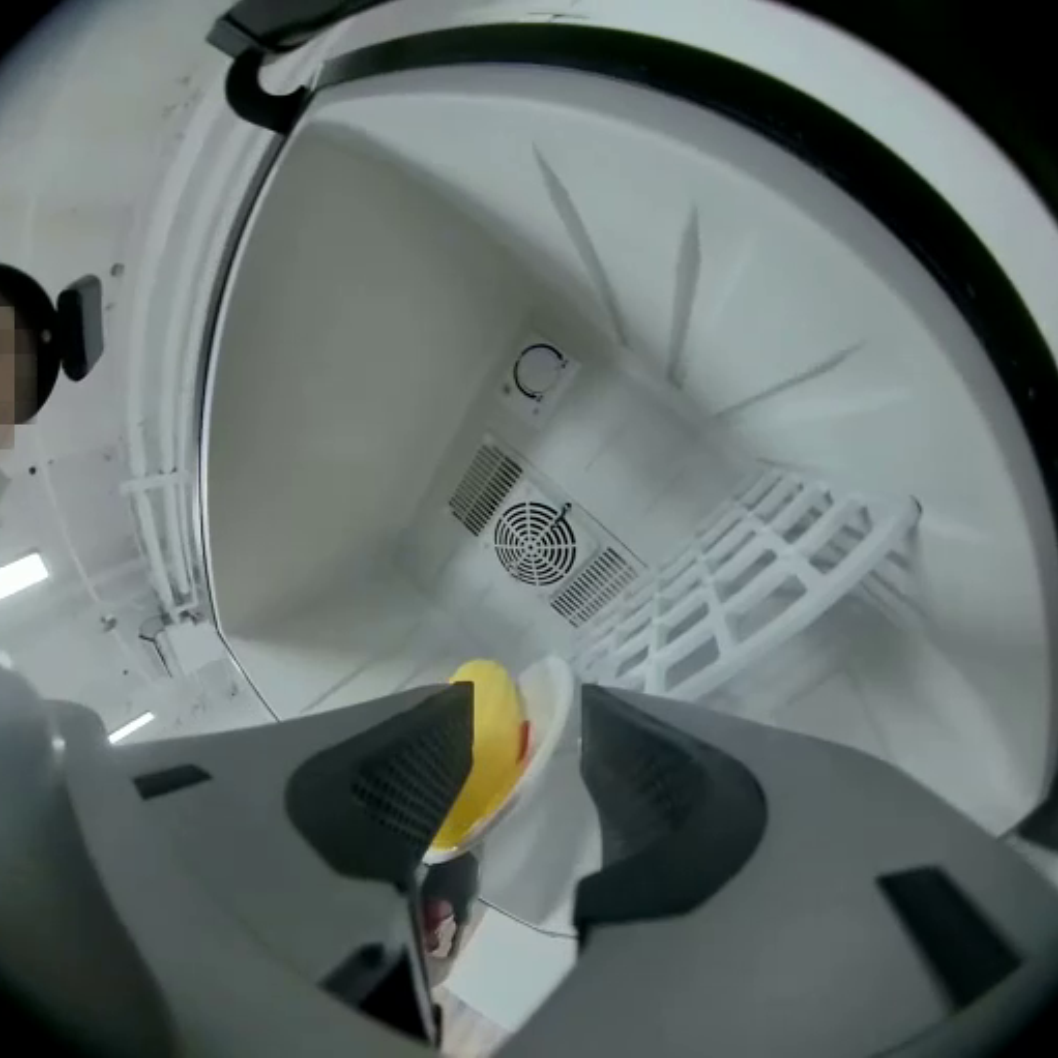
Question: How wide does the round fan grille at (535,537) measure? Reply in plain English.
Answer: Edge to edge, the round fan grille at (535,537) spans 7.5 cm.

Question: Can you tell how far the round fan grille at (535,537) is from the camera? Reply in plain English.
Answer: In camera coordinates, the round fan grille at (535,537) has a depth of 27.9 cm.

